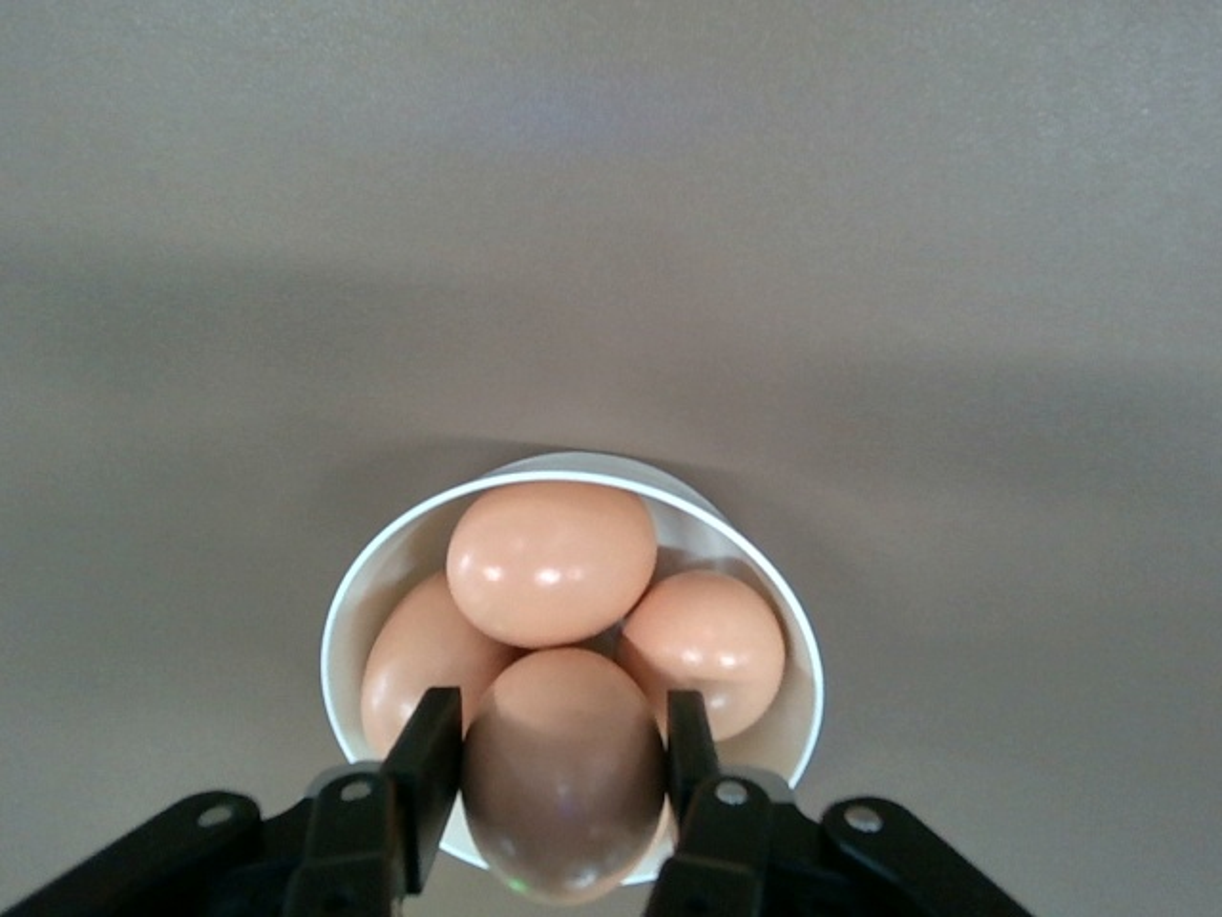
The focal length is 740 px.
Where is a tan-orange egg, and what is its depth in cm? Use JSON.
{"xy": [701, 631], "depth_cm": 17.3}
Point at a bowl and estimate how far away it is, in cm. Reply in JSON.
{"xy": [697, 539], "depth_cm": 19.3}
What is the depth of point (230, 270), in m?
0.19
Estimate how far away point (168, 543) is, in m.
0.22
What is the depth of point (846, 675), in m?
0.22
